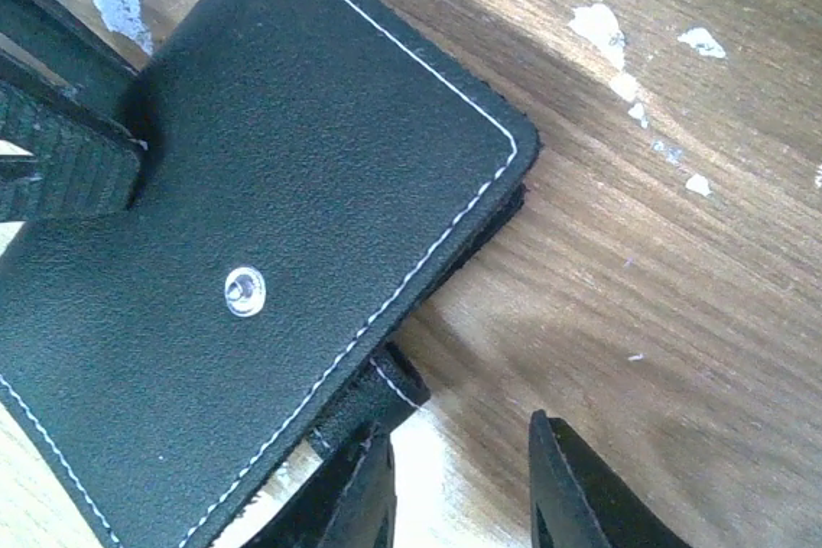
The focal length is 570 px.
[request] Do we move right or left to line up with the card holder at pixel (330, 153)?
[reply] Left.
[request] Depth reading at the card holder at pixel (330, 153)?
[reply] 0.095 metres.
